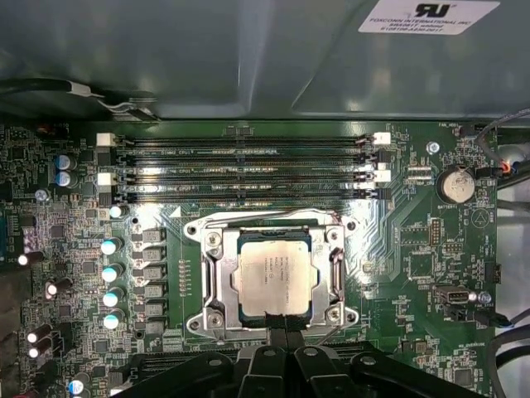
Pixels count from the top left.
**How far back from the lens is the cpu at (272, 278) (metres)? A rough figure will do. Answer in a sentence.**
In camera coordinates, the cpu at (272, 278) has a depth of 0.19 m.

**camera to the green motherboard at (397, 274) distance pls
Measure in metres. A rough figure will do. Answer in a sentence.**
The estimated depth of the green motherboard at (397, 274) from the camera is 0.20 m.

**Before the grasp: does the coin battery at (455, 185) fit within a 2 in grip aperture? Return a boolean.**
True

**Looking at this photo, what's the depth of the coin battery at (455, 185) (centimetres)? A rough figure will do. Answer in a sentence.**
The coin battery at (455, 185) sits 20 cm from the camera.

